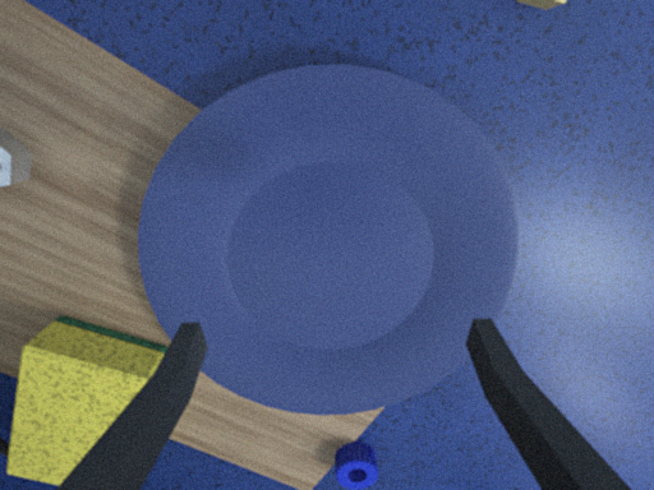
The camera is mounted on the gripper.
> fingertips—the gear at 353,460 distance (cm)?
18.1 cm
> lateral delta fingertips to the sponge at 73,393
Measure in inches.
left by 5.7 in
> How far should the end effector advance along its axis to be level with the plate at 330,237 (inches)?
3.4 in
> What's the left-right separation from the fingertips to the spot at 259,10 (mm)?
left by 34 mm
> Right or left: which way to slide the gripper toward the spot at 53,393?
left
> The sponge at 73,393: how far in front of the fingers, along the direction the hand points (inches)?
1.3 in
